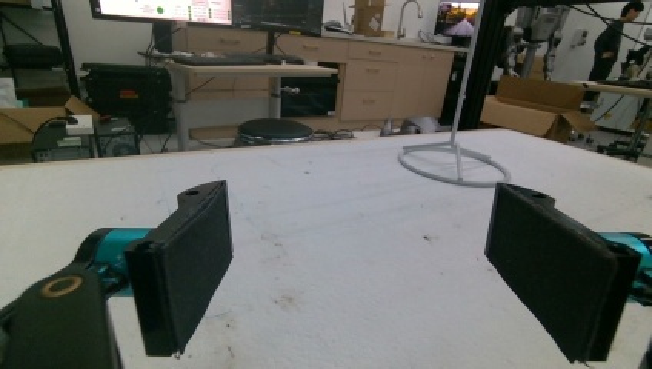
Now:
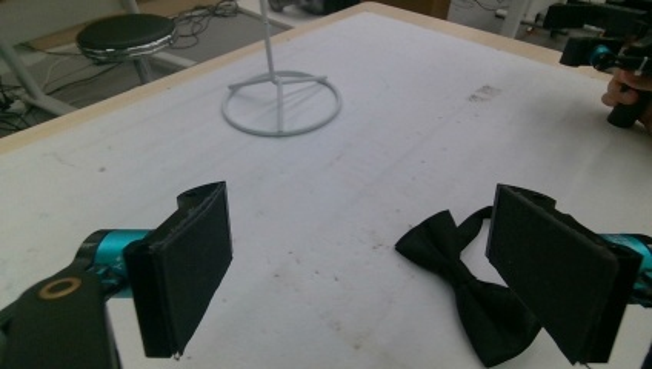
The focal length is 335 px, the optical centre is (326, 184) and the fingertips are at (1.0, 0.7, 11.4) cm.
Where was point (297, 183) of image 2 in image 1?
[487, 215]
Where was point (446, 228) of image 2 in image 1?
out of view
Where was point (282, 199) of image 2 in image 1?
[475, 221]
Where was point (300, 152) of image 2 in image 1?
[482, 197]
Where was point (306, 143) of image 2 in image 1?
[485, 193]
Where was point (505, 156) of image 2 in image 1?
out of view
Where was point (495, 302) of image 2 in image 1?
out of view
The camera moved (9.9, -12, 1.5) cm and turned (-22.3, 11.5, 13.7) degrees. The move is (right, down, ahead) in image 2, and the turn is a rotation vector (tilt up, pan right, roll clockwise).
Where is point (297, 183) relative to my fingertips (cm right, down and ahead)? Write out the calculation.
In image 1: (487, 215)
Lens distortion: small
Corrected for the turn = (487, 215) rotated by (22.3, -11.5, -13.7) degrees = (404, 53)
Parallax in y = 53 - 183 = -130 px
Pixels from centre = 53 - 184 = -131 px
Depth = (focal length * move down - pixels from centre * move ahead) / parallax = (335 * (-12) - (-131) * 1.5) / (-130) = (-4020 - (-196.5)) / (-130) = -3823.5 / (-130) = 29.4 cm
Right of the camera = (x - centre x) * depth / focal length = (297 - 326) * 29.4 / 335 = -2.5 cm
Down from the camera = (y - centre y) * depth / focal length = (183 - 184) * 29.4 / 335 = -0.1 cm
From the fingertips = (right, down, depth) - fingertips = (-2.5, -0.1, 29.4) - (1.0, 0.7, 11.4) = (-3.5, -0.8, 18.0) cm
Between the fingers? no
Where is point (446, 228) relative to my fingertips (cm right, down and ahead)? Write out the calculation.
In image 1: out of view, so can't triangulate
Depth by eye ~ 23.8 cm
Right of the camera = (x - centre x) * depth / focal length = (446 - 326) * 23.8 / 335 = 8.5 cm
Down from the camera = (y - centre y) * depth / focal length = (228 - 184) * 23.8 / 335 = 3.1 cm
From the fingertips = (right, down, depth) - fingertips = (8.5, 3.1, 23.8) - (1.0, 0.7, 11.4) = (7.5, 2.4, 12.4) cm
Between the fingers? no
